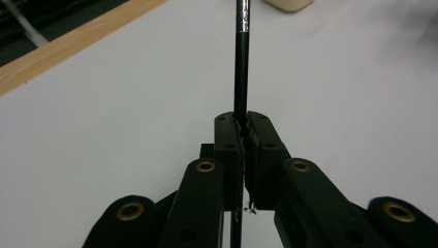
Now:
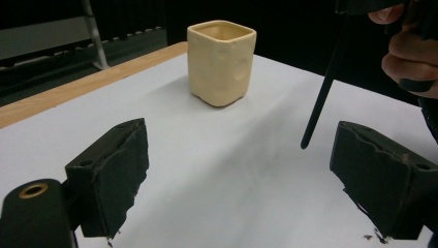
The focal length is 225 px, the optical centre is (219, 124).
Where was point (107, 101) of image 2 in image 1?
[185, 10]
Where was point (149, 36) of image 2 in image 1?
out of view
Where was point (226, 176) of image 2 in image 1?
[308, 69]
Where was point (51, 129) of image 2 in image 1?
[146, 35]
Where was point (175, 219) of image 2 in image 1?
[271, 99]
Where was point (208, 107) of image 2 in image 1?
[279, 13]
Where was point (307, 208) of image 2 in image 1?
[381, 93]
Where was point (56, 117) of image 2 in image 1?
[146, 25]
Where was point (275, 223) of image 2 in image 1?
[354, 103]
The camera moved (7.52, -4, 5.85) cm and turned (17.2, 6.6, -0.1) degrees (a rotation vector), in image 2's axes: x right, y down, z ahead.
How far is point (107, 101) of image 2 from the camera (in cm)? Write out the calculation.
Same point in image 1: (185, 10)
Lens distortion: small
Corrected for the turn = (185, 10) rotated by (-17.2, -6.6, 0.1) degrees = (163, 84)
Shift in x = 163 - 107 = 56 px
Pixels from centre = 163 - 219 = -56 px
Depth = (focal length * move right - pixels from centre * move ahead) / shift = (225 * 7.52 - (-56) * 5.85) / 56 = (1692 - (-327.6)) / 56 = 2019.6 / 56 = 36.1 cm
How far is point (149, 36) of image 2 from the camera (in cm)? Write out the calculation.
Same point in image 1: out of view, so can't triangulate
Estimated depth ~ 236.0 cm
